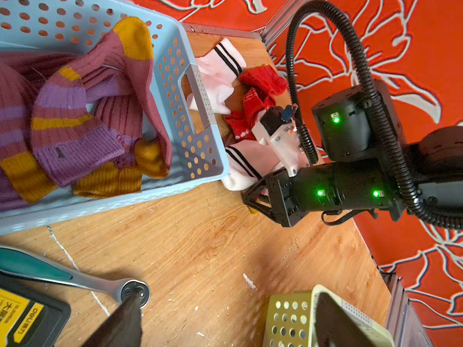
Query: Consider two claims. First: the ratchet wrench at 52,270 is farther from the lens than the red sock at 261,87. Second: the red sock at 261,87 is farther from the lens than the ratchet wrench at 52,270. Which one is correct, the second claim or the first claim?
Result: The second claim
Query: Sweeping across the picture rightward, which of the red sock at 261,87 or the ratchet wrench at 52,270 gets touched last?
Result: The red sock
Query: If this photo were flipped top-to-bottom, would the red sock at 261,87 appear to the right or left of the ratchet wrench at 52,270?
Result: Right
